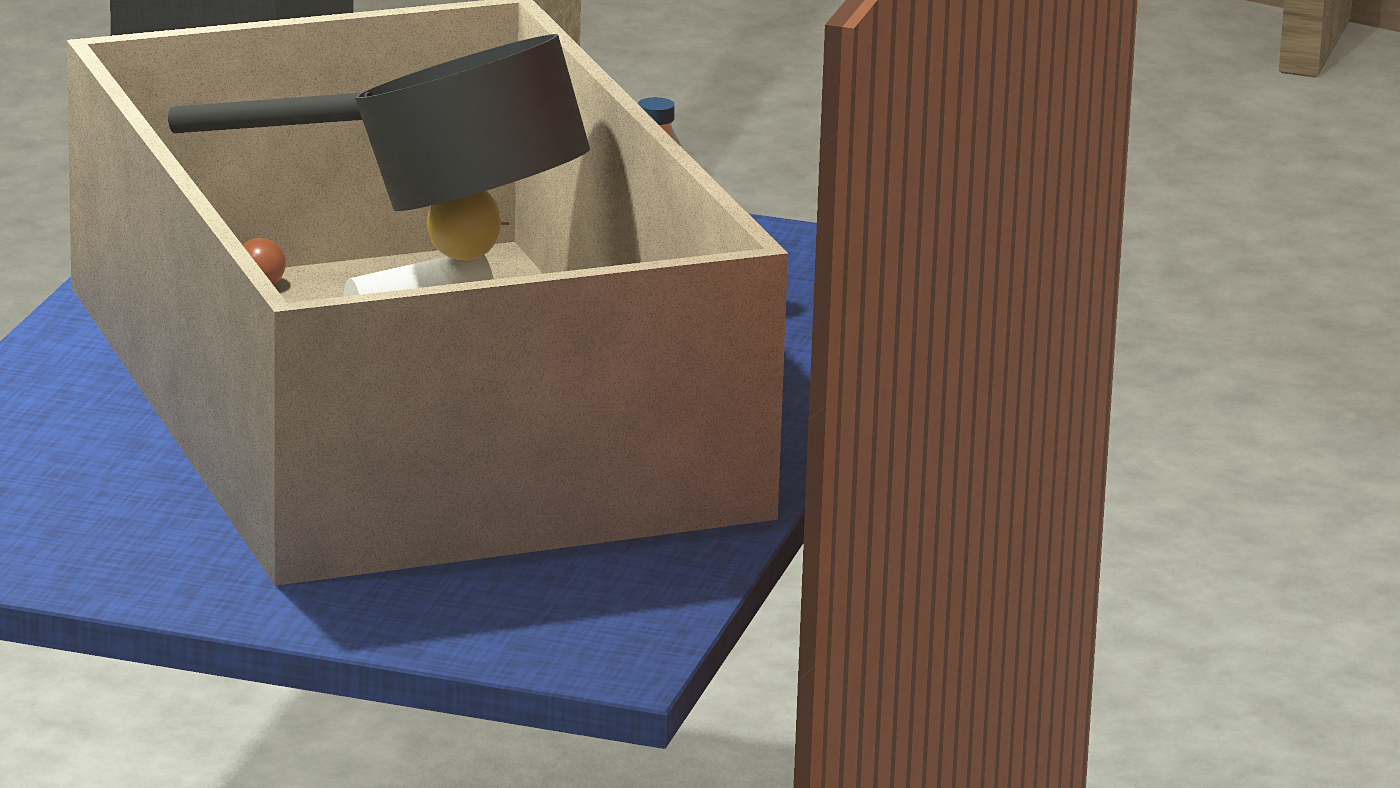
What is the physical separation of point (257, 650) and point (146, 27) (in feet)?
6.856

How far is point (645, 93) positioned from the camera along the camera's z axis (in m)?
7.004

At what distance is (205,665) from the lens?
3.930 m

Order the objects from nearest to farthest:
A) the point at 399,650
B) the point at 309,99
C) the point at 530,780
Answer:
the point at 399,650
the point at 309,99
the point at 530,780

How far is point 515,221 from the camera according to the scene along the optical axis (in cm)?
462.4

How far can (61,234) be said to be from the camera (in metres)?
6.500

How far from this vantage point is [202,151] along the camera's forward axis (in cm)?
449.6

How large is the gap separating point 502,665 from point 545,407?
230mm

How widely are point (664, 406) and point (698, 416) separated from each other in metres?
0.030

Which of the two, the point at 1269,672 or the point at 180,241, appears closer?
the point at 180,241

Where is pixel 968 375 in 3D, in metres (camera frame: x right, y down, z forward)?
(0.204, -0.014, 4.098)

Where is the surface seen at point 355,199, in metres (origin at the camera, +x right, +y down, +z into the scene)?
(-0.291, -0.164, 4.563)

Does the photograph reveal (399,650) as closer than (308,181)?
Yes

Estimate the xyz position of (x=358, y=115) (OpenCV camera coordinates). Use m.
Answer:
(-0.274, -0.224, 4.338)

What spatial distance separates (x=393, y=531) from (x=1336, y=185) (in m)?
2.960

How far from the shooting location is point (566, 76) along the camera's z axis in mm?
4299

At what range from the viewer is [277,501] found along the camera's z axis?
156.61 inches

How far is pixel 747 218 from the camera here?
4.112m

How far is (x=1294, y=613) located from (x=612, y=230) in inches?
58.15

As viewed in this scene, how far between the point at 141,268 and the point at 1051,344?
0.740 m

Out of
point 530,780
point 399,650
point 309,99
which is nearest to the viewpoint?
point 399,650

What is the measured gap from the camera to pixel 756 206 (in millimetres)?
6651
